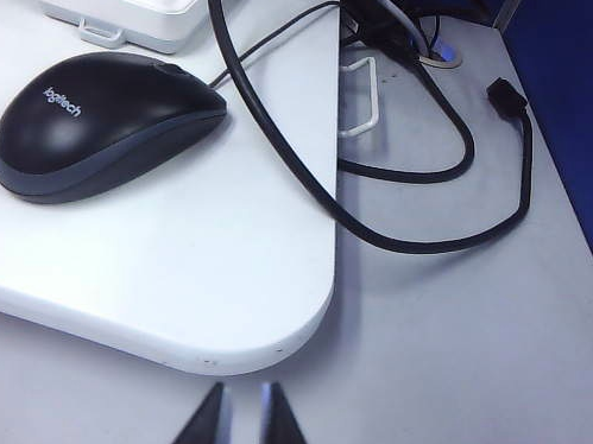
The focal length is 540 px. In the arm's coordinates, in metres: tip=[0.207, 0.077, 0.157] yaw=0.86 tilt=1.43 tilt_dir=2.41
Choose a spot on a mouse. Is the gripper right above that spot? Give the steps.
Mouse: at (101, 125)
Spot straight below the gripper: below the image
Gap right in the image ≈ -0.065 m
Gap up in the image ≈ 0.128 m
Image right, in the arm's axes = (cos(yaw), sin(yaw)) = (cos(0.86), sin(0.86)) = (0.652, 0.758)
Image up, in the arm's axes = (-sin(yaw), cos(yaw)) = (-0.758, 0.652)
Move = gap right × image right + gap up × image up = -0.065 × (0.652, 0.758) + 0.128 × (-0.758, 0.652) = (-0.139, 0.034) m
New position = tip + move = (0.207, 0.077) + (-0.139, 0.034) = (0.068, 0.111) m
Length of the move = √((-0.139)² + 0.034²) = 0.143 m
Lined up (within 0.02 m)? 0.143 ≥ 0.02, so no
